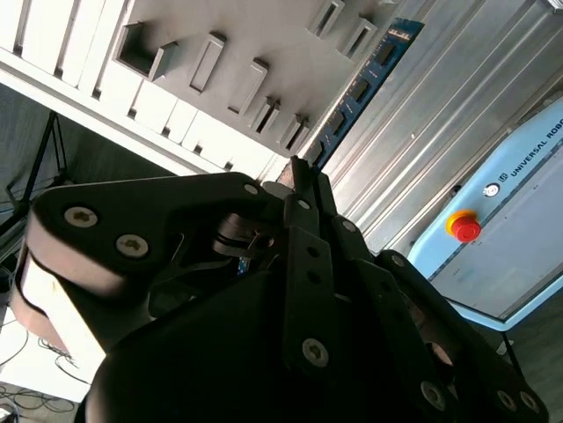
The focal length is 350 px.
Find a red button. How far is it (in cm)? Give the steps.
Location: (466, 228)
Edge pixels: (456, 219), (476, 238)
Apparent span = √((476 - 456)² + (238 - 219)²) = 28 px
Real span ≈ 3.0 cm
Distance from the camera = focal length × real span / apparent span = 350 × 3.0 / 28 = 37.5 cm
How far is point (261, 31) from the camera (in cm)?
32.9
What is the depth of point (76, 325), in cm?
7.1
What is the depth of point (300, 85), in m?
0.36
